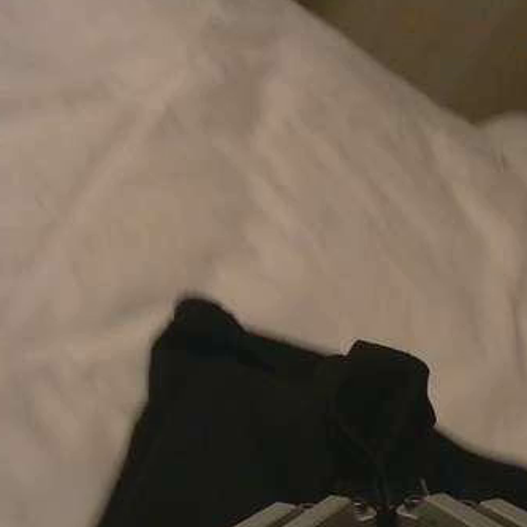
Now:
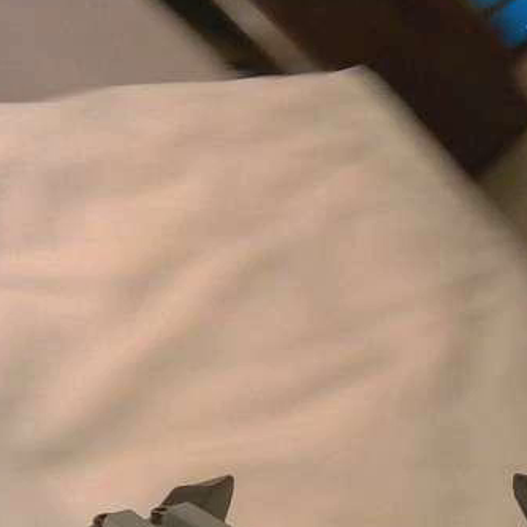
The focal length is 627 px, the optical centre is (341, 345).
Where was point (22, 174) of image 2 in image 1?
out of view
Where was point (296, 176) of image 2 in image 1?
out of view
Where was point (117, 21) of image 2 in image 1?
out of view
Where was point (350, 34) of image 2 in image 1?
out of view
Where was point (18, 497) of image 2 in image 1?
out of view
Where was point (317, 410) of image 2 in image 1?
out of view
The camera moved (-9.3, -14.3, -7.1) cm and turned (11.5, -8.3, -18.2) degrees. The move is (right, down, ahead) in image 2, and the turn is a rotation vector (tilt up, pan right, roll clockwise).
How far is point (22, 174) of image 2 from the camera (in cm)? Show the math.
In image 1: out of view, so can't triangulate
Depth ~ 40.3 cm
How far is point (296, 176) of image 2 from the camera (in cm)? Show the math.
In image 1: out of view, so can't triangulate
Depth ~ 75.2 cm
